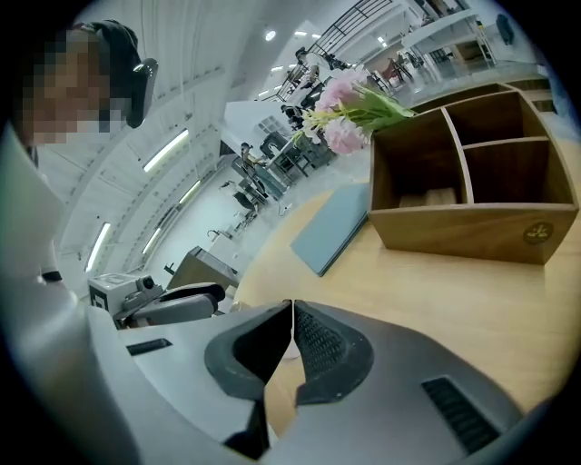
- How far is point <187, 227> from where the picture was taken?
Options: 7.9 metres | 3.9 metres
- 3.9 metres
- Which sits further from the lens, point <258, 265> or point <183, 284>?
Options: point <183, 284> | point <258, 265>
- point <183, 284>
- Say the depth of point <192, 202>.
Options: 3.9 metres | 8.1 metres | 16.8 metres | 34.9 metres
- 3.9 metres
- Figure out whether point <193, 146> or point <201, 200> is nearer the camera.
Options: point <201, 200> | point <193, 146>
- point <193, 146>
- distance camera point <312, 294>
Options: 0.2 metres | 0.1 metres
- 0.2 metres
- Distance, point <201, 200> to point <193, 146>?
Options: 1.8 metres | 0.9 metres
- 1.8 metres
